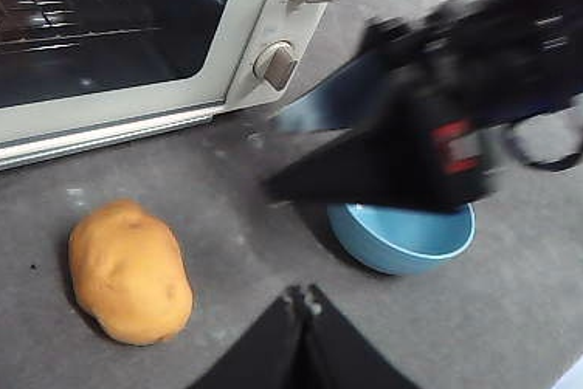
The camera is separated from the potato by 40.5 cm.
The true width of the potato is 6.3 cm.
